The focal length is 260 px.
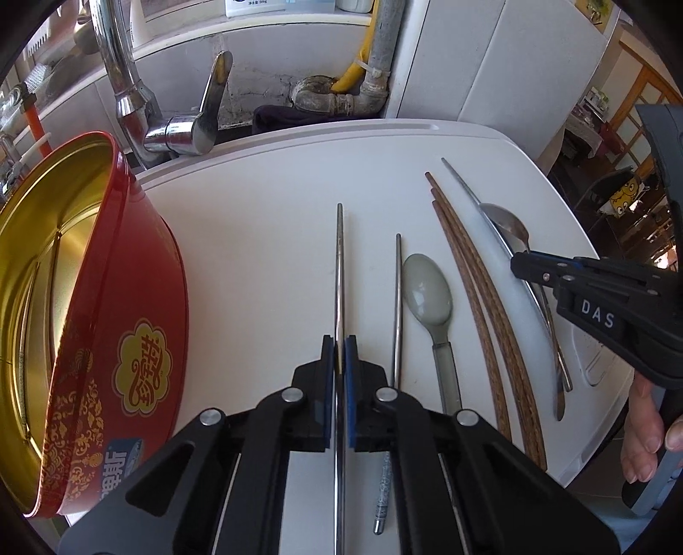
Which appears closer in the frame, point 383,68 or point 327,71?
point 383,68

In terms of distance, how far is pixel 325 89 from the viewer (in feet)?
0.89

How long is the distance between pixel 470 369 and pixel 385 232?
0.10m

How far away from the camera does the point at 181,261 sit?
15.1 cm

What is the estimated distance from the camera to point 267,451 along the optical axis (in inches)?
2.12

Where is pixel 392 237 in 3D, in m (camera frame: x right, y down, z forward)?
(0.036, -0.029, 0.172)

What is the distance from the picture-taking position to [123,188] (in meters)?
0.08

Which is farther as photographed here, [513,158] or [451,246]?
[513,158]

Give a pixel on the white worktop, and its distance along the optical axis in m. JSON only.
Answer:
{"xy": [256, 179], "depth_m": 0.188}

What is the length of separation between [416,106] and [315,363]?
313 millimetres

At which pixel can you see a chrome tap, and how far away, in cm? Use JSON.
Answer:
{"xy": [179, 132], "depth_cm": 17.0}

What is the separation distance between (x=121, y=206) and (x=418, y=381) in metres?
0.17

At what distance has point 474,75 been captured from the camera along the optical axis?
0.21m

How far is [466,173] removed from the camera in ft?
0.70

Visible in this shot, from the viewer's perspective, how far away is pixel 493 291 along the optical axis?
0.15 metres

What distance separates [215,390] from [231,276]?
6.9cm

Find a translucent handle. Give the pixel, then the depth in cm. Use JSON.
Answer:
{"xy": [446, 377], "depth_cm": 13.1}

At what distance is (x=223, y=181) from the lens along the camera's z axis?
18.7 centimetres

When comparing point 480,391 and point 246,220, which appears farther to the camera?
point 246,220

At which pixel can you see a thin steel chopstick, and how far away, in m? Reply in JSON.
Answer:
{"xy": [340, 256], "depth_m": 0.159}

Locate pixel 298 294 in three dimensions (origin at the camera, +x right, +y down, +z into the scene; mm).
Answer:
(-23, 8, 149)
